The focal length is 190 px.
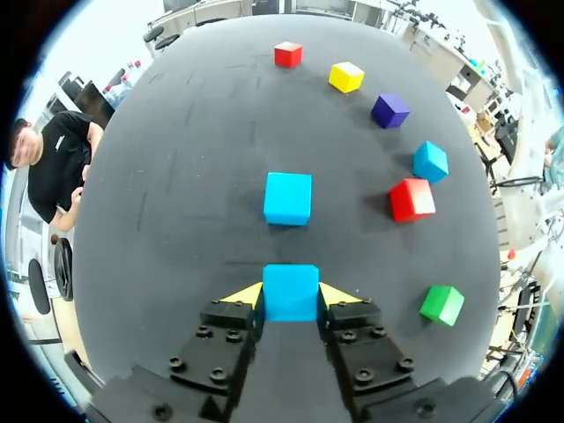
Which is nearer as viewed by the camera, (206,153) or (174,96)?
(206,153)

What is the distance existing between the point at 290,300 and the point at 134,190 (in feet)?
0.652

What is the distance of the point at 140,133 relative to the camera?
173mm

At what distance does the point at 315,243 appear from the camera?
0.474ft

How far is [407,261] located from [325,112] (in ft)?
0.575

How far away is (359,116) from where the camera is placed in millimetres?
182

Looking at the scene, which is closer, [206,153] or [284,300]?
[284,300]

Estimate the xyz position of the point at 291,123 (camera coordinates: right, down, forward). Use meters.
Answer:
(0.001, -0.094, 0.175)

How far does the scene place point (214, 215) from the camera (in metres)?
0.148

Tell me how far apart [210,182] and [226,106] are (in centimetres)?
10.2

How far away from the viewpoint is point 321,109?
7.16 inches

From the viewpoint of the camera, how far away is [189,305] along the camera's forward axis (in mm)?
127

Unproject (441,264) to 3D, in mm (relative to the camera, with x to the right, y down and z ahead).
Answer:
(157, 51, 141)

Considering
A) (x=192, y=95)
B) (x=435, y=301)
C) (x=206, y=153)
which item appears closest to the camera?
(x=435, y=301)

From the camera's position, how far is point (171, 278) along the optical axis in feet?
0.434

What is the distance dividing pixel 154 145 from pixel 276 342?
243 mm

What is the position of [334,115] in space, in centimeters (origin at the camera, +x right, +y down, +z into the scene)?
(4.9, -11.0, 18.0)

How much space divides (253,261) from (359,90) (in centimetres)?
24.6

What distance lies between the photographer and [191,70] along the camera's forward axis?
210mm

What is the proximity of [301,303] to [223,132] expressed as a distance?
17.3 cm

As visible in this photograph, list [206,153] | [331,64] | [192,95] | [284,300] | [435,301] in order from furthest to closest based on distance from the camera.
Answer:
[331,64] > [192,95] > [206,153] > [435,301] > [284,300]

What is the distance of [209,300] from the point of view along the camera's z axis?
0.425 feet

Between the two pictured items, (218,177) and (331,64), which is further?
(331,64)
